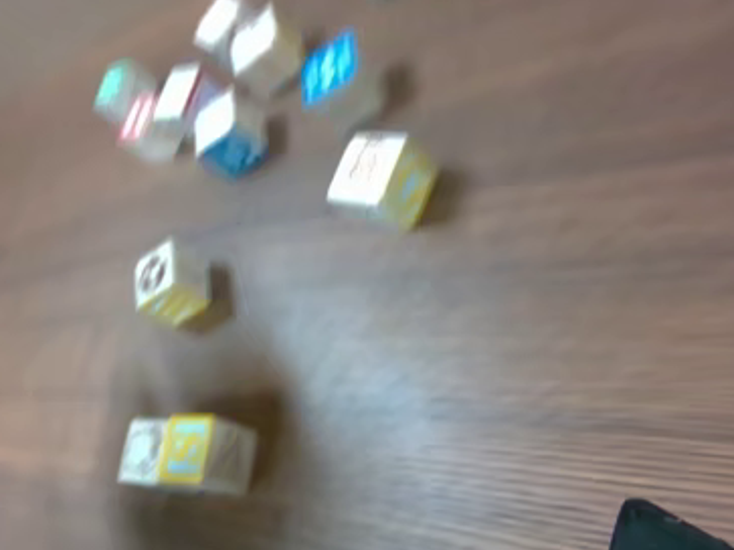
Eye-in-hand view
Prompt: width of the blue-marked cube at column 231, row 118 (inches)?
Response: 1.8 inches, roughly.

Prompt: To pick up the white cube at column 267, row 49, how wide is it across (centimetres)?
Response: 4.4 centimetres

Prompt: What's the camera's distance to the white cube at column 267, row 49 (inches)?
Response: The camera is 14.9 inches from the white cube at column 267, row 49.

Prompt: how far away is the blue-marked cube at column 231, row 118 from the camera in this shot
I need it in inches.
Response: 14.6 inches from the camera.

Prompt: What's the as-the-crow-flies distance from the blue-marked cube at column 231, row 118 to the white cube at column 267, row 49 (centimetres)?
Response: They're about 4.7 centimetres apart.

